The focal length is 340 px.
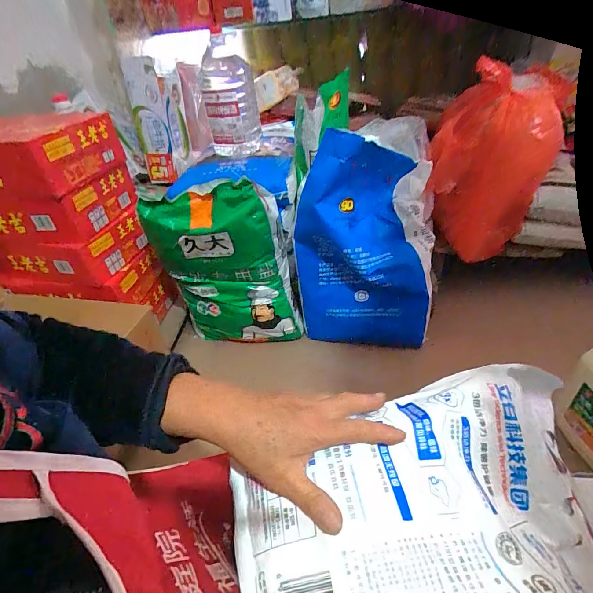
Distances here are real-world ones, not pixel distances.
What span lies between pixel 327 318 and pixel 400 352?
0.256 m

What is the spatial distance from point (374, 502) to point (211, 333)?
0.879 m

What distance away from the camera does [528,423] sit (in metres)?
0.377

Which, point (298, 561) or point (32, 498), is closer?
point (32, 498)

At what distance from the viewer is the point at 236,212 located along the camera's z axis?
0.837 metres

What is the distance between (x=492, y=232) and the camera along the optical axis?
1023 millimetres

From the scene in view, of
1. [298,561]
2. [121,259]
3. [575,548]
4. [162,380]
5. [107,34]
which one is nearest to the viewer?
[298,561]

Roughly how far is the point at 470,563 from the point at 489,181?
994mm

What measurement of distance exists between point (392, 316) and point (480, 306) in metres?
0.450

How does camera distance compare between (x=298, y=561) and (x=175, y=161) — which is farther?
(x=175, y=161)

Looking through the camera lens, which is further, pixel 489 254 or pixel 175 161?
pixel 175 161

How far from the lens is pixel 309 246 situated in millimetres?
924

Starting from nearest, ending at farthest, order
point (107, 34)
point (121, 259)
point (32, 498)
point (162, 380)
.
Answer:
point (32, 498) → point (162, 380) → point (121, 259) → point (107, 34)

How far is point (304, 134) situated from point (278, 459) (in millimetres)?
838

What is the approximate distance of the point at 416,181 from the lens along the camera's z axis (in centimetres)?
93.3

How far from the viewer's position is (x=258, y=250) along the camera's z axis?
2.950 ft

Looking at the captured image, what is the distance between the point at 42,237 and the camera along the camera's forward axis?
2.770ft

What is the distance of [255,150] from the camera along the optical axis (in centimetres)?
114.0

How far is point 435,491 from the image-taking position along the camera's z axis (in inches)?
11.90

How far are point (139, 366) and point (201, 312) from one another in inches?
29.70

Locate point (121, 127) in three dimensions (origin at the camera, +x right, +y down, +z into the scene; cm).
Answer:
(-71.5, -69.0, 140.6)

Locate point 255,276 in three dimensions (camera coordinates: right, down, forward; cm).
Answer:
(-11.2, -5.4, 94.9)

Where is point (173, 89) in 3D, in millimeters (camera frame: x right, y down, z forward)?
(-488, -821, 1363)
